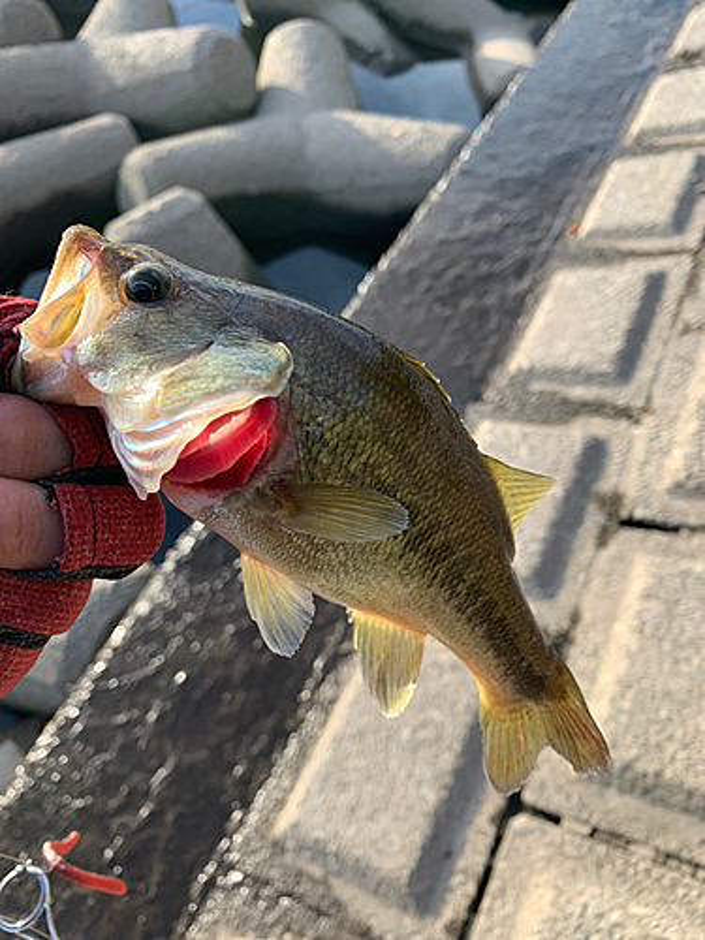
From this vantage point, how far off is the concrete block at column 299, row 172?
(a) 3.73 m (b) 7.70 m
a
